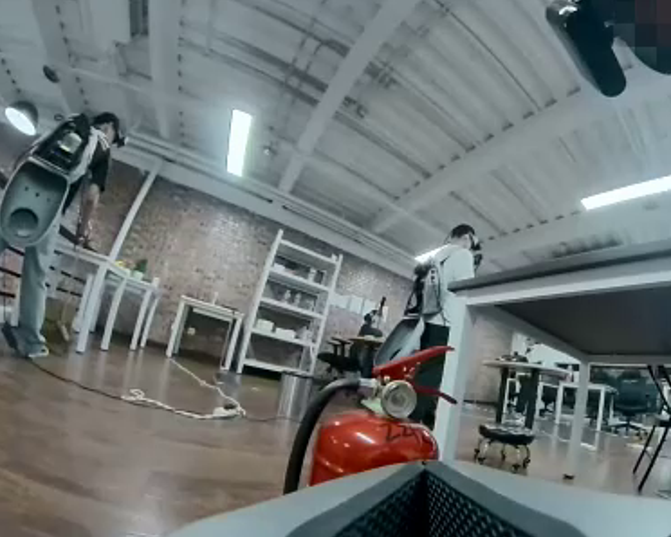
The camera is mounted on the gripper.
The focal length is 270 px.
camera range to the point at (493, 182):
3.15 m.
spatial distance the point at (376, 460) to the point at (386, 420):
0.04 m.
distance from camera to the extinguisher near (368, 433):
0.22 m.
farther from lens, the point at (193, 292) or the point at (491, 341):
The point at (491, 341).
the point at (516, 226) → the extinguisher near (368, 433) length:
4.55 m.
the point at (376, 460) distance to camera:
0.20 m.
